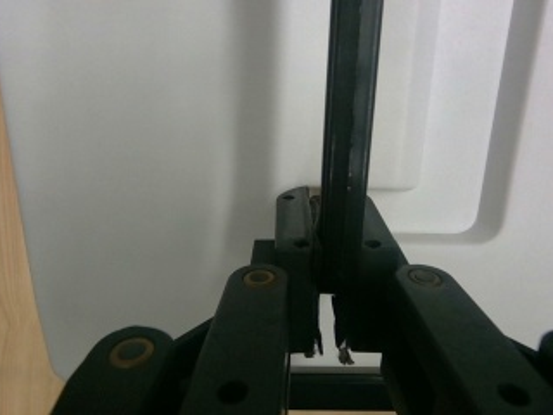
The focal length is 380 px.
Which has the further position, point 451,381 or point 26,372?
point 26,372

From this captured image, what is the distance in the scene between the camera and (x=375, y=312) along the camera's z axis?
81mm

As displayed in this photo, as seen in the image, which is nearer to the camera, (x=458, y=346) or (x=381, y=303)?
(x=458, y=346)

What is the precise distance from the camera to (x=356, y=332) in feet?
0.266

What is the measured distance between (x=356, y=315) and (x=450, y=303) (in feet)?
0.068

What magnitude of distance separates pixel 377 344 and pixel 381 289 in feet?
0.041

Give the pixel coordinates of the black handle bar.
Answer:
(348, 130)

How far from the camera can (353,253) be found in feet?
0.261

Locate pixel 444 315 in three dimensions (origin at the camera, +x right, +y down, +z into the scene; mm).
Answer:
(29, 19, 63)

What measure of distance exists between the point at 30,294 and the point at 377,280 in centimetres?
33.1

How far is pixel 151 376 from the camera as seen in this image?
2.12 inches

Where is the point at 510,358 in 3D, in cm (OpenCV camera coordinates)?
(3.4, 2.2, 5.4)

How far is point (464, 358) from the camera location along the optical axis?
0.177ft

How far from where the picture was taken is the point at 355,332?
81 mm

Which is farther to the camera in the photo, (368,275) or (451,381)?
(368,275)

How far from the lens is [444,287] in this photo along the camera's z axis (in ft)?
0.233

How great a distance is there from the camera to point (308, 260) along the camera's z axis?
3.24 inches

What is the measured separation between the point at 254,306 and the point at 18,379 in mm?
367
